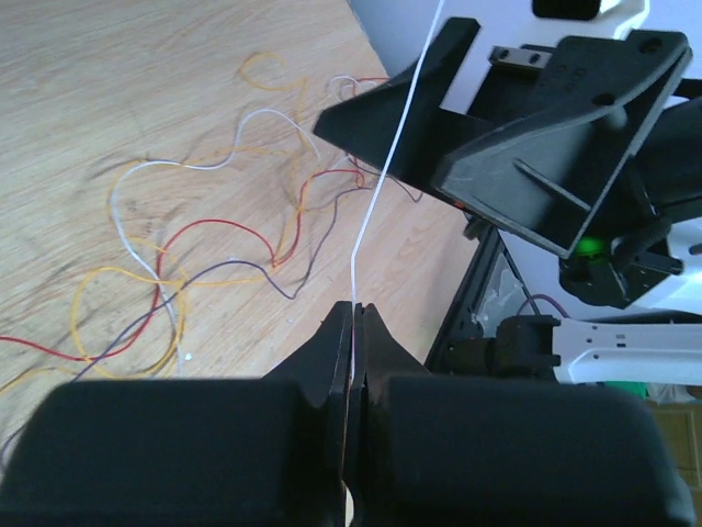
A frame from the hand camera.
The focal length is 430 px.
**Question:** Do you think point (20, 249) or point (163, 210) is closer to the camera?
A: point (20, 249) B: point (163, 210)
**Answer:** A

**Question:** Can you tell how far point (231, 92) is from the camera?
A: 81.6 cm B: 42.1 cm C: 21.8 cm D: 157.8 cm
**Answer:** B

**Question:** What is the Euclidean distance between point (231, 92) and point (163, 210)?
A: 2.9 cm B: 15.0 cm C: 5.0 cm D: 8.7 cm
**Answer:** B

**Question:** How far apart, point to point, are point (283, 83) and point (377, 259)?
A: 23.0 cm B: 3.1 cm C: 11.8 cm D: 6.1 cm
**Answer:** A

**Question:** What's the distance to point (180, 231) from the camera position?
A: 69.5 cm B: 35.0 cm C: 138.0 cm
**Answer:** B

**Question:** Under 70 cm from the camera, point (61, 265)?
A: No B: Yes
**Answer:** B

